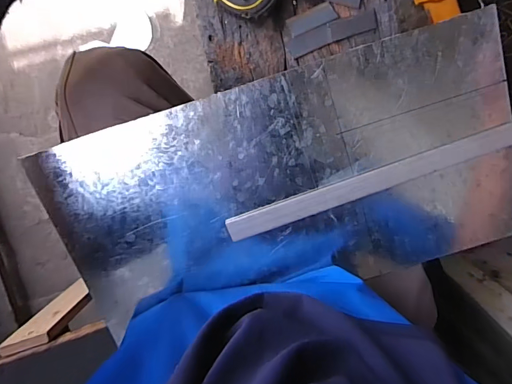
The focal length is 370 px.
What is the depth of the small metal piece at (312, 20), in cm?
45.6
